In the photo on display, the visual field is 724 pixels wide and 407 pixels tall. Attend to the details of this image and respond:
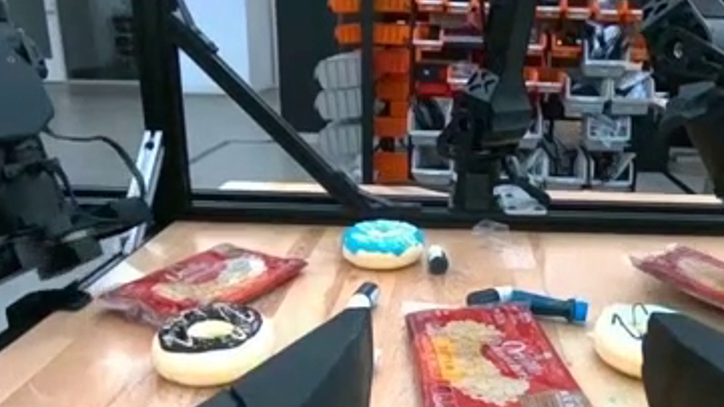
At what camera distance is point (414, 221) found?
2.490ft

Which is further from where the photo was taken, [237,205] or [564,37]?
[564,37]

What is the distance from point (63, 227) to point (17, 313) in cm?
11.7

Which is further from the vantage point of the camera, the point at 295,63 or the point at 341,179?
the point at 295,63

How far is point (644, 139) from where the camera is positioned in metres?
2.199

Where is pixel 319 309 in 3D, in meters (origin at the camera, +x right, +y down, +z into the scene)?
(-0.034, 0.090, 0.555)

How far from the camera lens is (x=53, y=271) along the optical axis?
0.513 meters

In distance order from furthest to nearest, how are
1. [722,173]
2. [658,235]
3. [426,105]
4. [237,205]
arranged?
[426,105], [237,205], [658,235], [722,173]

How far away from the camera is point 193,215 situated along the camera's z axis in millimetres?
796

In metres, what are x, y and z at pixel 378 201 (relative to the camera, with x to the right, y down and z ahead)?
(0.021, -0.002, 0.769)

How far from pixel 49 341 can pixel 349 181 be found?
362 mm

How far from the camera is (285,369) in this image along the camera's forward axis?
0.267ft

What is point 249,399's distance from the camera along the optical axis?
0.073m

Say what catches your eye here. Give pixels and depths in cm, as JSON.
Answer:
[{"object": "packet", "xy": [710, 283], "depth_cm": 54.2}]

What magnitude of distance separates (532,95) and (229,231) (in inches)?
69.66

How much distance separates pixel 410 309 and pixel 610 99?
1.844 meters

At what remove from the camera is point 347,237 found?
2.145ft

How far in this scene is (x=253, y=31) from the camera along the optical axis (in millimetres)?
5255
